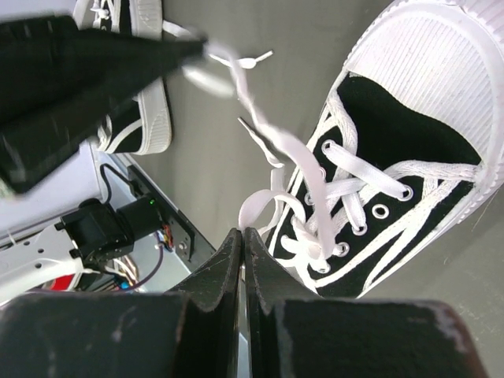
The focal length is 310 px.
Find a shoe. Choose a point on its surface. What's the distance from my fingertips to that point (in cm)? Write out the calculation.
Where the fingertips would meet: at (244, 233), depth ≈ 14.9 cm
Shoe: at (406, 142), depth ≈ 14.7 cm
Forward = object depth − fingertip depth = 14.7 − 14.9 = -0.2 cm
Right of the fingertips ≈ 7.8 cm
Down from the fingertips ≈ -4.4 cm
Straight-line distance = √(forward² + right² + down²) = √((-0.2)² + 7.8² + (-4.4)²) = 9.0 cm
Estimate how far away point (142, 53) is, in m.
0.16
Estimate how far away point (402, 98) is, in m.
0.14
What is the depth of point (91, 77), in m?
0.15
